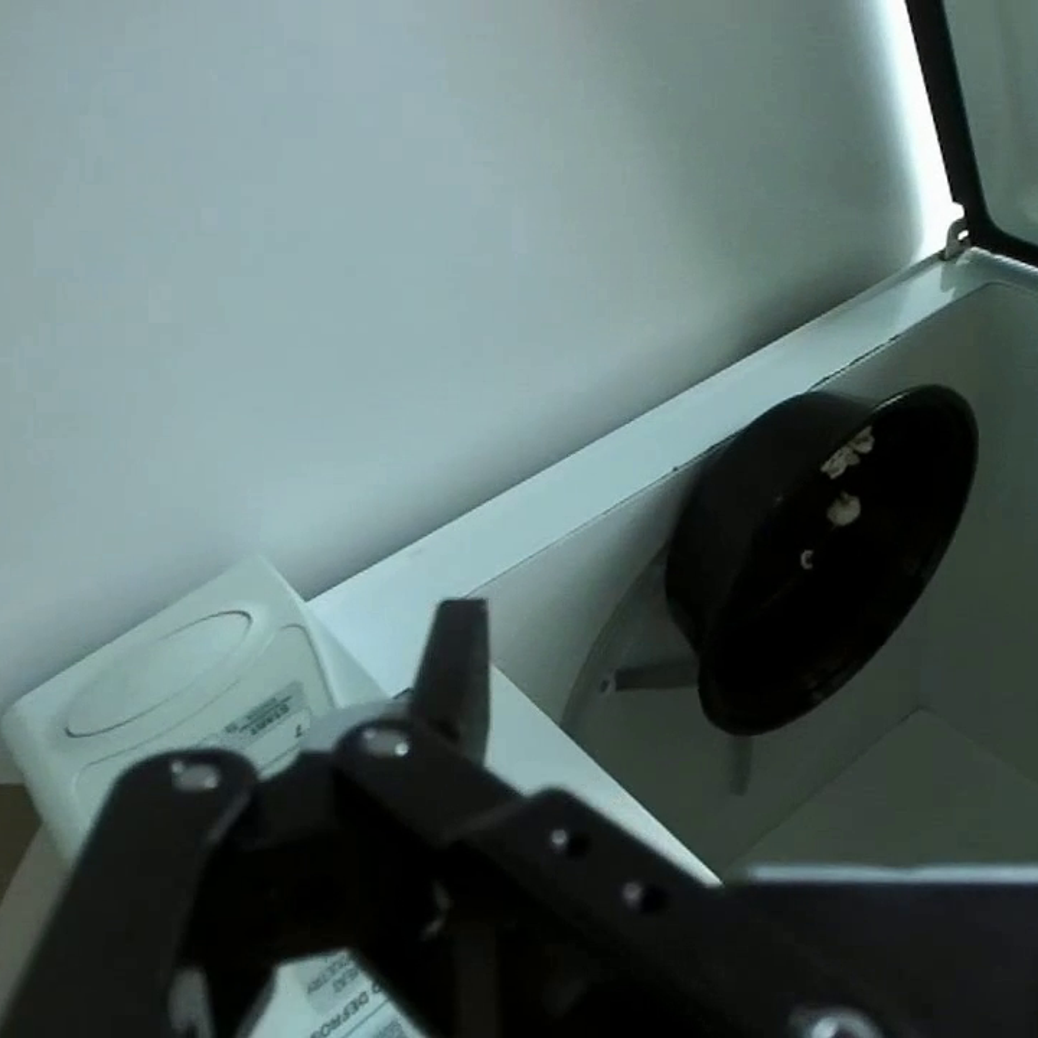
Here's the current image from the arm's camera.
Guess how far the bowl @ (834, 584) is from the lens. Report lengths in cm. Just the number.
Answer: 54.7
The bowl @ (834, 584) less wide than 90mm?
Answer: No.
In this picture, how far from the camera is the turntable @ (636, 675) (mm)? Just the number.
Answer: 521
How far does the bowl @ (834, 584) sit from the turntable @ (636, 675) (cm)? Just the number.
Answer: 11.5
